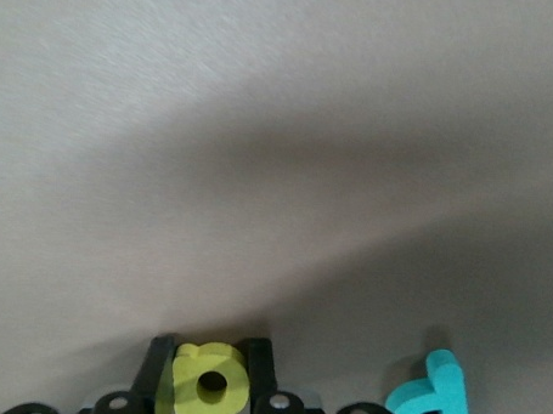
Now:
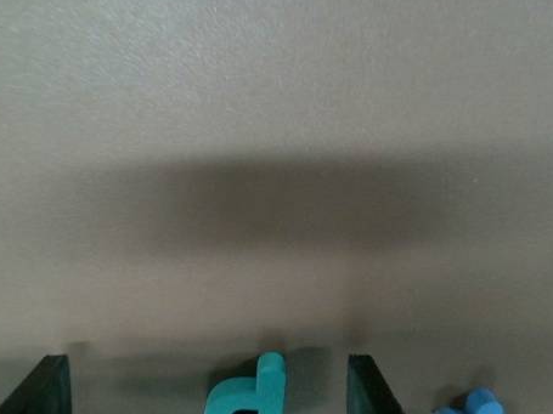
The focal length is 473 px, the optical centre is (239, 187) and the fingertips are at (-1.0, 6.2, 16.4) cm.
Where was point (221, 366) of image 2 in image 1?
[392, 372]
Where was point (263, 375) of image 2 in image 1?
[437, 374]
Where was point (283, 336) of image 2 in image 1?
[445, 332]
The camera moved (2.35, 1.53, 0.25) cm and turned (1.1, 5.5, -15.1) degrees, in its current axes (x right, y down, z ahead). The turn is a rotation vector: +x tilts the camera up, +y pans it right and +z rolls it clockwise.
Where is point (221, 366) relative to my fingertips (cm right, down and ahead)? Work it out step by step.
Same point in image 1: (392, 372)
Lens distortion: small
Without the rotation = (392, 372) rotated by (-1.1, -5.5, 15.1) degrees = (291, 406)
Disparity in x = 291 - 221 = 70 px
Pixels from centre = 291 - 239 = 52 px
Depth = (focal length * move right - pixels from centre * move ahead) / disparity = (473 * 2.35 - 52 * 0.25) / 70 = (1111.55 - 13) / 70 = 1098.55 / 70 = 15.7 cm
Right of the camera = (x - centre x) * depth / focal length = (221 - 239) * 15.7 / 473 = -0.6 cm
Down from the camera = (y - centre y) * depth / focal length = (366 - 187) * 15.7 / 473 = 5.9 cm
From the fingertips = (right, down, depth) - fingertips = (-0.6, 5.9, 15.7) - (-1.0, 6.2, 16.4) = (0.4, -0.3, -0.7) cm
Between the fingers? yes
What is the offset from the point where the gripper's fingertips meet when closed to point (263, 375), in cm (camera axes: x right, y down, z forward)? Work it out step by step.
Same point in image 1: (437, 374)
Lens distortion: small
Without the rotation = (437, 374) rotated by (-1.1, -5.5, 15.1) degrees = (333, 417)
Disparity in x = 333 - 263 = 70 px
Pixels from centre = 333 - 239 = 94 px
Depth = (focal length * move right - pixels from centre * move ahead) / disparity = (473 * 2.35 - 94 * 0.25) / 70 = (1111.55 - 23.5) / 70 = 1088.05 / 70 = 15.5 cm
Right of the camera = (x - centre x) * depth / focal length = (263 - 239) * 15.5 / 473 = 0.8 cm
Down from the camera = (y - centre y) * depth / focal length = (375 - 187) * 15.5 / 473 = 6.2 cm
From the fingertips = (right, down, depth) - fingertips = (0.8, 6.2, 15.5) - (-1.0, 6.2, 16.4) = (1.8, 0.0, -0.9) cm
Between the fingers? yes
